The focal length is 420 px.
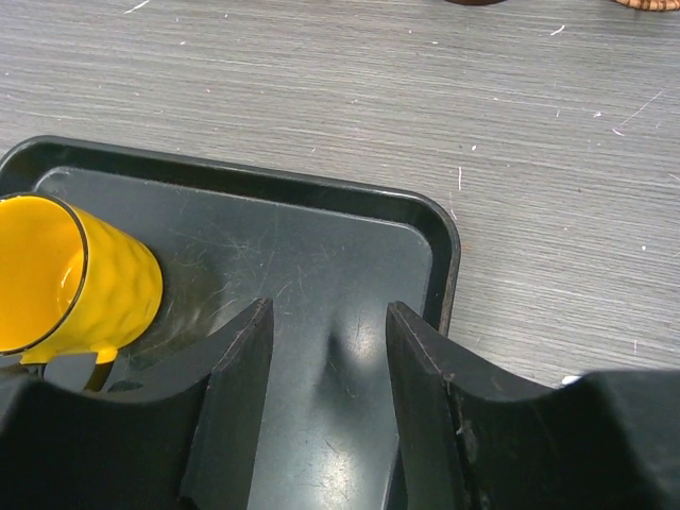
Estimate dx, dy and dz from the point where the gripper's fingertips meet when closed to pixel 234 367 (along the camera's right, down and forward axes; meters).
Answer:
(-0.020, 0.006, -0.058)

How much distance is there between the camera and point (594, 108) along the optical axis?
285 millimetres

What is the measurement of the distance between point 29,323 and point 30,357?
6.3cm

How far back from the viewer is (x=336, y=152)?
302mm

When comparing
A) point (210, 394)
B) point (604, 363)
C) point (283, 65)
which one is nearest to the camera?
point (210, 394)

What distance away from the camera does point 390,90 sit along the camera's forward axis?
308 millimetres

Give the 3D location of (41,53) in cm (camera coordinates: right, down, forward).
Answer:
(-25.3, -17.9, 35.8)

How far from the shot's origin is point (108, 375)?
0.934 ft

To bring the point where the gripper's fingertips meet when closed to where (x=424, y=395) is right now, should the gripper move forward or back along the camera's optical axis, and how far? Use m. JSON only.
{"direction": "back", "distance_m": 0.063}

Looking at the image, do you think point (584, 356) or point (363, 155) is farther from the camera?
point (363, 155)

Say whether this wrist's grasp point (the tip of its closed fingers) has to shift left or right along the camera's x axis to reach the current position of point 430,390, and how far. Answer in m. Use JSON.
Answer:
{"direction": "right", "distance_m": 0.021}

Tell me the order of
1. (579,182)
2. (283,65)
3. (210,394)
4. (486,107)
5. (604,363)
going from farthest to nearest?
(283,65), (486,107), (579,182), (604,363), (210,394)

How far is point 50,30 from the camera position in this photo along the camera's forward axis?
363mm

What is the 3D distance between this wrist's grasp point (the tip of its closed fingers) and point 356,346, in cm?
12.6

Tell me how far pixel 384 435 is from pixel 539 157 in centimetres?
20.9

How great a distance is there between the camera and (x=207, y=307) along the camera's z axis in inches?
11.29

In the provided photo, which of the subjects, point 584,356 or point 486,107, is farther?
point 486,107

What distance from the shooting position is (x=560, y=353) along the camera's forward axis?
0.829 ft

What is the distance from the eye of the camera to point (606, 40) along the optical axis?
0.295 meters

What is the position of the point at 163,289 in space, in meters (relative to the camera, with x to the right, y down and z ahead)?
(-0.121, 0.021, 0.294)

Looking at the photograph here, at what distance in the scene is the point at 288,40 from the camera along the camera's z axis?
0.329m

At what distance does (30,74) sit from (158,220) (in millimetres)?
191

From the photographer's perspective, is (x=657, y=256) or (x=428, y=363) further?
(x=657, y=256)

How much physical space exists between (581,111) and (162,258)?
1.025 feet

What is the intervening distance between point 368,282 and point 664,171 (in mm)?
207

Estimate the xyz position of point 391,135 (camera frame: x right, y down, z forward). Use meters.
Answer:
(0.041, -0.089, 0.299)

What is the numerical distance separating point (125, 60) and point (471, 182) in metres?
0.297
